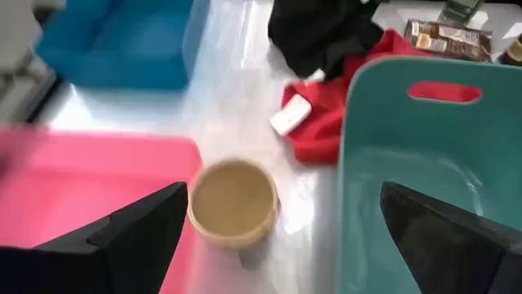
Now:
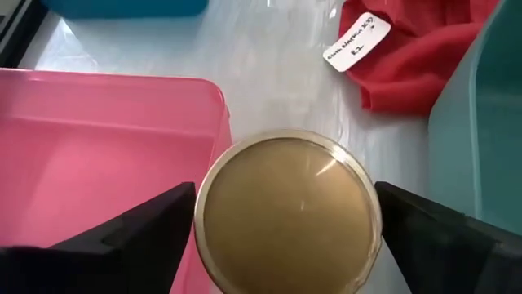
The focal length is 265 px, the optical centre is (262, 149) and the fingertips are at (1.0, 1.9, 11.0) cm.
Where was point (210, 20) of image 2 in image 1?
[190, 93]
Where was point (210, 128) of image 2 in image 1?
[188, 173]
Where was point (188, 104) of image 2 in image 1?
[174, 155]
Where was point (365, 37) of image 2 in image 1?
[296, 111]
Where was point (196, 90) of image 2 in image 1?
[181, 147]
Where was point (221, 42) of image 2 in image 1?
[198, 111]
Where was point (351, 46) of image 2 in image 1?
[287, 116]
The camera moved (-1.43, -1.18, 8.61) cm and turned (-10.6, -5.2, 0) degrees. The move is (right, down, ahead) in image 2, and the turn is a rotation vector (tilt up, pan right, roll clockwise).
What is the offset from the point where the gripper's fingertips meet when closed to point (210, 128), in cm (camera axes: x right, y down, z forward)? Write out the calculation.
Match in image 1: (188, 173)
Lens distortion: small
Without the rotation = (188, 173) rotated by (10.6, 5.2, 0) degrees = (213, 124)
Parallax in y = 124 − 128 = -4 px, too small to triangulate
Depth by eye ≈ 20.9 cm
Right of the camera = (x − centre x) × depth ÷ focal length = (210 − 262) × 20.9 ÷ 265 = -4.1 cm
Down from the camera = (y − centre y) × depth ÷ focal length = (128 − 149) × 20.9 ÷ 265 = -1.7 cm
From the fingertips = (right, down, depth) − fingertips = (-4.1, -1.7, 20.9) − (1.0, 1.9, 11.0) = (-5.1, -3.6, 9.9) cm
Would closing now pinch that exact spot? no
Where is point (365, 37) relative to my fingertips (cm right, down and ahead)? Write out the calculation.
Match in image 1: (296, 111)
Lens distortion: small
Without the rotation = (296, 111) rotated by (10.6, 5.2, 0) degrees = (323, 58)
Parallax in x = 323 − 365 = -42 px
Pixels from centre = 323 − 262 = 61 px
Depth = (focal length × move right − pixels from centre × move ahead) ÷ parallax = (265 × (-1.43) − 61 × 8.61) ÷ (-42) = (-378.95 − 525.21) ÷ (-42) = -904.16 ÷ (-42) = 21.5 cm
Right of the camera = (x − centre x) × depth ÷ focal length = (365 − 262) × 21.5 ÷ 265 = 8.4 cm
Down from the camera = (y − centre y) × depth ÷ focal length = (37 − 149) × 21.5 ÷ 265 = -9.1 cm
From the fingertips = (right, down, depth) − fingertips = (8.4, -9.1, 21.5) − (1.0, 1.9, 11.0) = (7.4, -11.0, 10.5) cm
Would closing now pinch that exact spot? no
